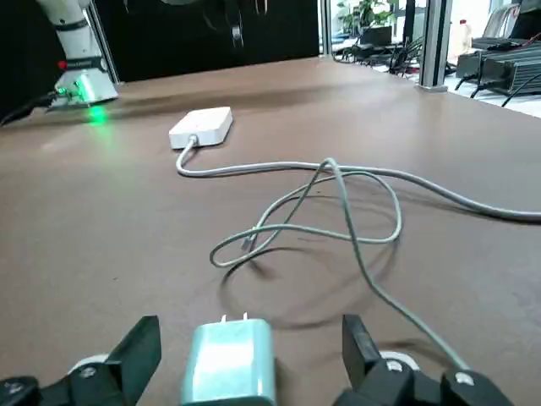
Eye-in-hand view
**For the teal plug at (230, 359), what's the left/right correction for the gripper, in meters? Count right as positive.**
-0.011

